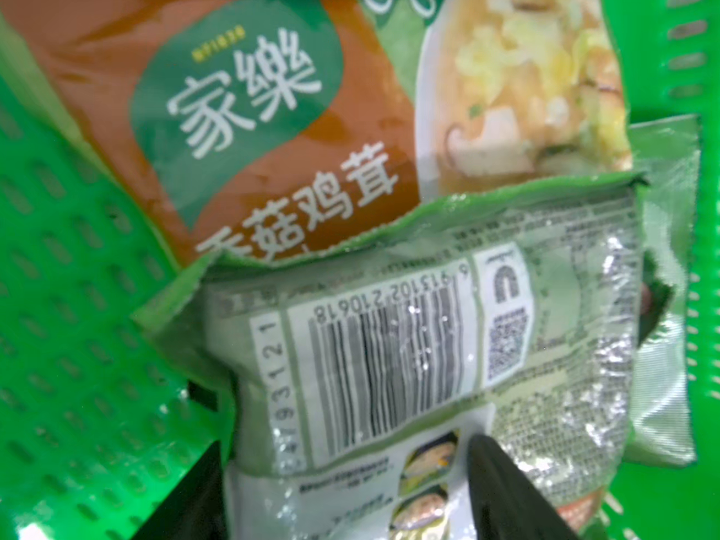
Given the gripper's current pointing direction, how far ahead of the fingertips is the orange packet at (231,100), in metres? Roughly 0.012 metres
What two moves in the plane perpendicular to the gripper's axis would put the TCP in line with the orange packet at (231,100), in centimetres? 2.3 centimetres to the left, 8.0 centimetres up
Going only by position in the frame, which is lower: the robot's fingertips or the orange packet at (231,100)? The robot's fingertips
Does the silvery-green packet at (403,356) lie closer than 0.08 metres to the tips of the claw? Yes
